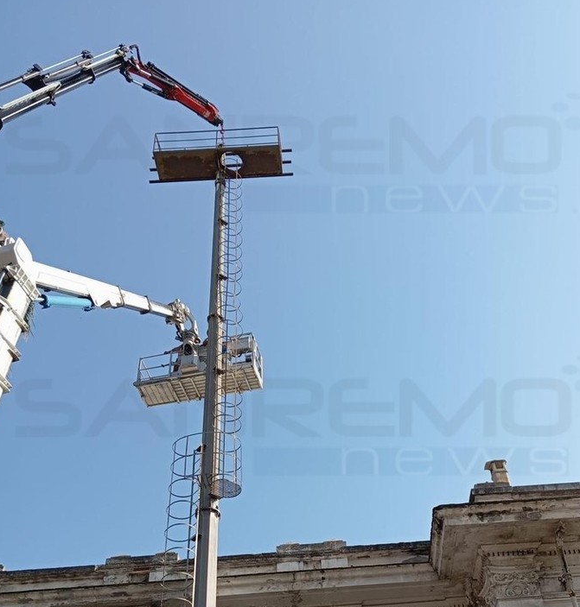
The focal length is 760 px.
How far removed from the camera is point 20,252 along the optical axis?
1294cm

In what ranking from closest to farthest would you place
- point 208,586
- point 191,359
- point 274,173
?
point 208,586 < point 274,173 < point 191,359

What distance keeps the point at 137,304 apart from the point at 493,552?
1015 cm

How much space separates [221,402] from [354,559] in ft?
15.7

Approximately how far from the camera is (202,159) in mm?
15122

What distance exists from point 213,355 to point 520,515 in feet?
19.8

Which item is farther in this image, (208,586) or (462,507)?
(462,507)

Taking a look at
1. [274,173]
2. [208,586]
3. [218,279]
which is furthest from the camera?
[274,173]

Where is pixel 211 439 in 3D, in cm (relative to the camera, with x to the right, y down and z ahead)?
(-110, 190, 1069)

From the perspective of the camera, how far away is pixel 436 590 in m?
14.0

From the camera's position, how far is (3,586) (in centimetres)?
1406

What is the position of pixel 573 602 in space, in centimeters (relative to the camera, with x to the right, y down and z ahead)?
(464, 490, 1248)

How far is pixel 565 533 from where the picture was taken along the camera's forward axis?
13355mm

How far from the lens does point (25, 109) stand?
15.2 m

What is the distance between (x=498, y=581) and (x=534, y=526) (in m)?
1.13

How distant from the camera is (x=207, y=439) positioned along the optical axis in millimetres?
10696

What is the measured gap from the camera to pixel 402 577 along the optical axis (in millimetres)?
13824

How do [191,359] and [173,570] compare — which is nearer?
[173,570]

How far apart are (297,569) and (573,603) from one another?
15.5 ft

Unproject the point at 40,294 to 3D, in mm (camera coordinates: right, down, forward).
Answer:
(-4773, -165, 14635)

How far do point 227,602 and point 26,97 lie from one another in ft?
34.0

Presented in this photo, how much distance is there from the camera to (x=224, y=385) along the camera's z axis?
1170cm

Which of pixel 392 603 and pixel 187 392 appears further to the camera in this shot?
pixel 187 392
